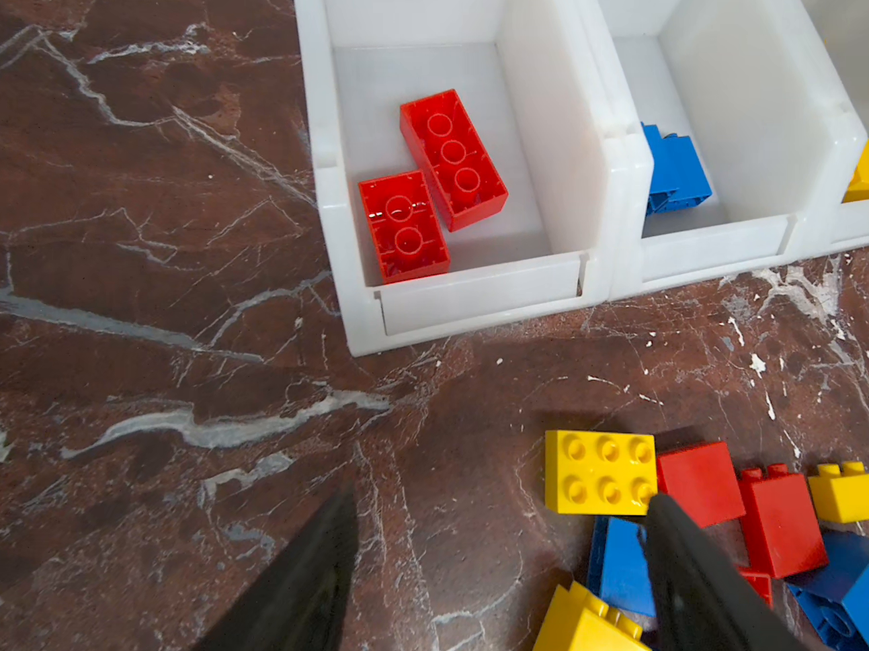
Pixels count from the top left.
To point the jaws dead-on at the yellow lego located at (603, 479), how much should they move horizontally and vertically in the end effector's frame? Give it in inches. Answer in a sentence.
Aligning the claw with the yellow lego located at (603, 479) in gripper coordinates takes 1.9 in to the right and 3.3 in down.
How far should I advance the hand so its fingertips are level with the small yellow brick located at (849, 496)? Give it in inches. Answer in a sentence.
The gripper's remaining advance to be level with the small yellow brick located at (849, 496) is 3.7 in.
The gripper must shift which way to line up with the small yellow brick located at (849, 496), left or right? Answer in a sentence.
Aligning the TCP with the small yellow brick located at (849, 496) requires a shift to the right.
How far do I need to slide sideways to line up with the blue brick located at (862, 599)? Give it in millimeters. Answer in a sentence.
The left/right gap between the gripper fingers and the blue brick located at (862, 599) measures 162 mm to the right.
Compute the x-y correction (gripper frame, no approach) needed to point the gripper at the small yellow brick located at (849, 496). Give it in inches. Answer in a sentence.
The in-plane displacement from the gripper axis to the small yellow brick located at (849, 496) amounts to 7.1 in to the right and 4.5 in down.
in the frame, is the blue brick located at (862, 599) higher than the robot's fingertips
No.
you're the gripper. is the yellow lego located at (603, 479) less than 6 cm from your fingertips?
No
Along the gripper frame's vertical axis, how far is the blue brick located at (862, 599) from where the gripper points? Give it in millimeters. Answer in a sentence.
For the arm to point straight at the blue brick located at (862, 599), its up/down shift in the end effector's frame is 126 mm down.
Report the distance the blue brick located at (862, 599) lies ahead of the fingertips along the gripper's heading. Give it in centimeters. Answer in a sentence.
The approach-axis offset between the TCP and the blue brick located at (862, 599) is 5.3 cm.
